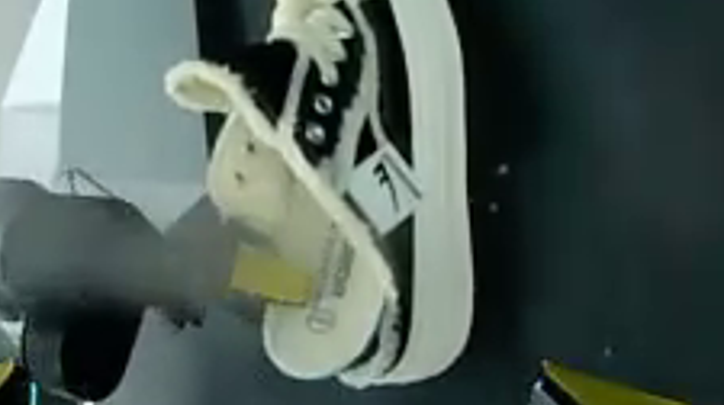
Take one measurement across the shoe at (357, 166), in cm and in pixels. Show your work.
Physical size ≈ 13.5 cm
Edges: (226, 216), (464, 126)
Size in pixels = √((464 − 226)² + (216 − 126)²) = 254 px
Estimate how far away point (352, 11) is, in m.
0.360
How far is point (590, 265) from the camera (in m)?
0.270
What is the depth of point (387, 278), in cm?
30.4
